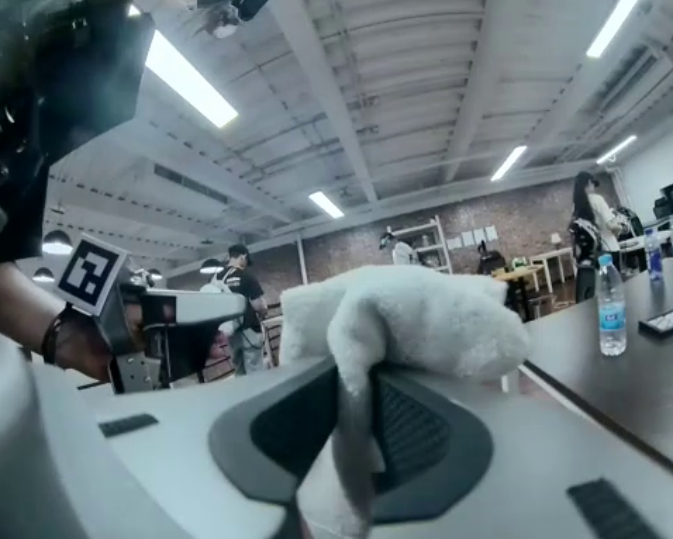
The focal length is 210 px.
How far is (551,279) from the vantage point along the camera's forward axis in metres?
3.559

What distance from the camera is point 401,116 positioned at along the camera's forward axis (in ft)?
7.654

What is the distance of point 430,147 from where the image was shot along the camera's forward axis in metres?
3.121

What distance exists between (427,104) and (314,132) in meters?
1.537

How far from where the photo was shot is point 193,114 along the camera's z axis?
69.07 inches

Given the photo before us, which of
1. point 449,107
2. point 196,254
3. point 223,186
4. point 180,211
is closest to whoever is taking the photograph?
point 449,107

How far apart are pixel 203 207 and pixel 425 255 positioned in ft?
14.152

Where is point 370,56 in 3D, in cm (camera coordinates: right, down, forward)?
(27.7, -201.2, 144.5)

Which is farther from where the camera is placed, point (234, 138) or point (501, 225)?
point (501, 225)

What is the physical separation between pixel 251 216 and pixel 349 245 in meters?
2.327

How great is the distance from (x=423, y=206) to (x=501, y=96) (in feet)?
9.114

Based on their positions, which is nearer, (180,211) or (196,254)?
(180,211)

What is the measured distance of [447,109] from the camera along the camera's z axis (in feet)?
7.158

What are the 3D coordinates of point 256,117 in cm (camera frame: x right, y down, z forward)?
(-95.6, -171.6, 204.9)

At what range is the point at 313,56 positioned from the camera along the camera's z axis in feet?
3.836

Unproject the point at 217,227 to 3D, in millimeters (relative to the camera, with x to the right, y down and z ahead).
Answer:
(-2965, -999, 4924)

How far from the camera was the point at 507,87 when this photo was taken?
66.22 inches

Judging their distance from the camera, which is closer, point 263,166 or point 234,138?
point 234,138

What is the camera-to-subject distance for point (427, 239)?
4.064m

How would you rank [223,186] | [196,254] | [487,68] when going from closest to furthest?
[487,68] → [223,186] → [196,254]

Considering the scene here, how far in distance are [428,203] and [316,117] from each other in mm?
3250

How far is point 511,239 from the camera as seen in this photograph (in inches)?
151.81

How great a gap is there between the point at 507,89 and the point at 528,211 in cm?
318.2
